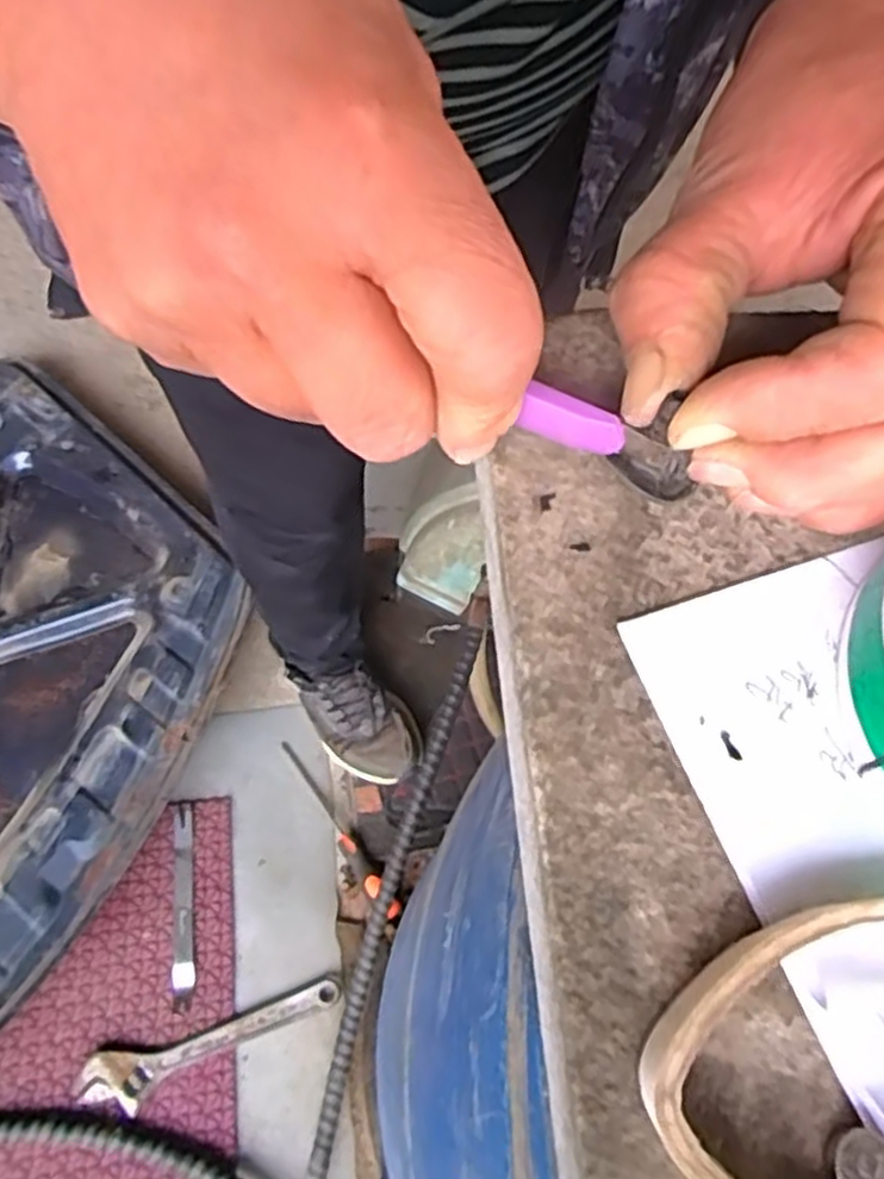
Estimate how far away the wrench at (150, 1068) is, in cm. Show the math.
Edges: (73, 1087), (339, 1000)
Actual size across the line of sight: about 30.9 cm
Apparent size = sqrt((339 - 73)^2 + (1087 - 1000)^2) = 280 px
Focal length: about 850 px
Depth = focal length * actual size / apparent size = 850 * 30.9 / 280 = 93.8 cm
